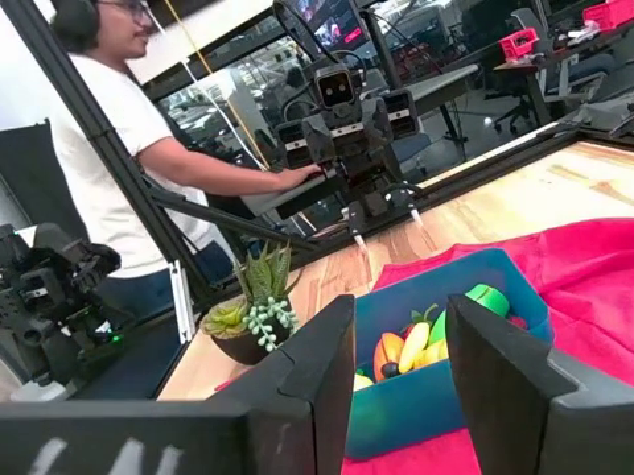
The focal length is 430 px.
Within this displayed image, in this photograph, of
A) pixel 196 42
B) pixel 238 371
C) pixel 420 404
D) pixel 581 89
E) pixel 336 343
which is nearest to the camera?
pixel 336 343

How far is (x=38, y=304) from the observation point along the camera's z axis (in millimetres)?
720

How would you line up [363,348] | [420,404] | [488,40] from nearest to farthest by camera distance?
[420,404]
[363,348]
[488,40]

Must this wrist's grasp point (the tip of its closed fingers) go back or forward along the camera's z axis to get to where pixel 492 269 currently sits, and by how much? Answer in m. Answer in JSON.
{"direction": "forward", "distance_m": 0.260}

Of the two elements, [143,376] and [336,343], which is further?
[143,376]

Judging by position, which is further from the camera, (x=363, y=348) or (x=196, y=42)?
(x=196, y=42)

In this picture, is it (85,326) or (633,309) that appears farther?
(85,326)

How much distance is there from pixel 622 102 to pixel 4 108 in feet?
15.305

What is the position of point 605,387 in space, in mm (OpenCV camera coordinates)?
(41, 21, 56)

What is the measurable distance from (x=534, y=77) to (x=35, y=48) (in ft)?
8.619

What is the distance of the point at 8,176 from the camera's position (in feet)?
9.496

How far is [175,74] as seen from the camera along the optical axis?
12.471ft

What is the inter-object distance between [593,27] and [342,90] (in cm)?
252.6

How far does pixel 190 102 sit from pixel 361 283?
366.0 cm

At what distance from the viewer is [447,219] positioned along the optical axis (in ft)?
2.165

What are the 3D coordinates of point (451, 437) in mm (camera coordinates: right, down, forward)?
(95, 141, 292)

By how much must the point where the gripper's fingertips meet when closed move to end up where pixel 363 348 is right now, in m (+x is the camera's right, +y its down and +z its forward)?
(0.023, 0.089, 0.301)

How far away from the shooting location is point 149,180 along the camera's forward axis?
0.764m

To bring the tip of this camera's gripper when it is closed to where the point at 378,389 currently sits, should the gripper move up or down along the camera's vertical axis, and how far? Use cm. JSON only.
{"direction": "down", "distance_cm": 8.2}

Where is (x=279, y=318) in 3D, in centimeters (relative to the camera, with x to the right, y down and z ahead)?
(-4.1, 9.2, 49.4)

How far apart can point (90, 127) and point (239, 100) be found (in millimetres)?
3262

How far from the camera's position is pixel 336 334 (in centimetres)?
8.1

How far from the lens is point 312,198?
118.3 centimetres

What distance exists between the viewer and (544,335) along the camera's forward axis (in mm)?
259

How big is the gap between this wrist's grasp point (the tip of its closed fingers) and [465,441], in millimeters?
228

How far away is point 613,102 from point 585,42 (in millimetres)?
1425

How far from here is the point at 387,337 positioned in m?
0.361
